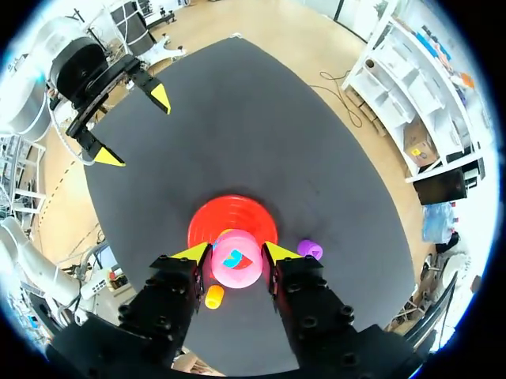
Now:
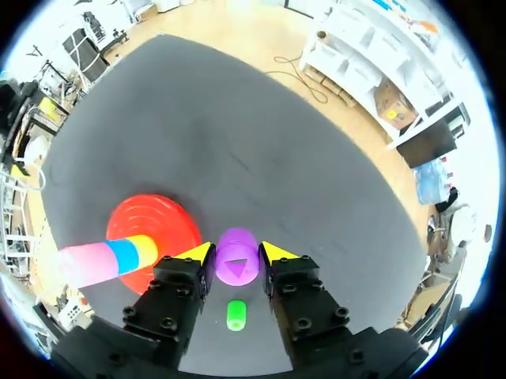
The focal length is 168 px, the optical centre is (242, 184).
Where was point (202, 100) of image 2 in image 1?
[290, 127]
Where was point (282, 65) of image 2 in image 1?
[327, 82]
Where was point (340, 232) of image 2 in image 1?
[362, 248]
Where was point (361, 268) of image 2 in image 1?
[369, 277]
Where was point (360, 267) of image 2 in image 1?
[368, 275]
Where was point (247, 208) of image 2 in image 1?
[312, 221]
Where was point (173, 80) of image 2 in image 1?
[263, 97]
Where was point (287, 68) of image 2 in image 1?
[331, 85]
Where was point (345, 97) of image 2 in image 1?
[378, 125]
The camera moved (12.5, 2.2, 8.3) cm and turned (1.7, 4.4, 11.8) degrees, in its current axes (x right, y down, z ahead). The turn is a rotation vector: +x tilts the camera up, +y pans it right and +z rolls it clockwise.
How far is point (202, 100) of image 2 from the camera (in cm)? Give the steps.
Same point in image 1: (290, 127)
Lens distortion: too large to triangulate
Depth by eye ~ 27.3 cm
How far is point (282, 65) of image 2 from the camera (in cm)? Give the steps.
Same point in image 1: (327, 82)
Lens distortion: too large to triangulate
Depth by eye ~ 120.8 cm
